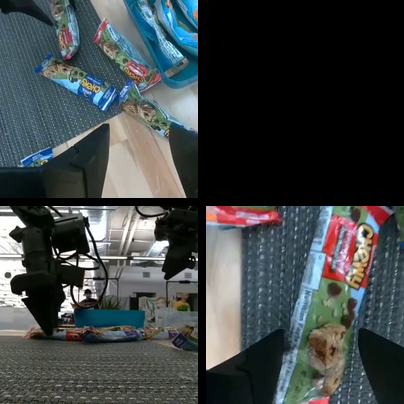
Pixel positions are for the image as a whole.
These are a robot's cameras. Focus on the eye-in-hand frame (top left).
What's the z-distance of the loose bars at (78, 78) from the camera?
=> About 10.5 in from the camera.
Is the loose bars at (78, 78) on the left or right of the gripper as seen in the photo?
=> Left, I think.
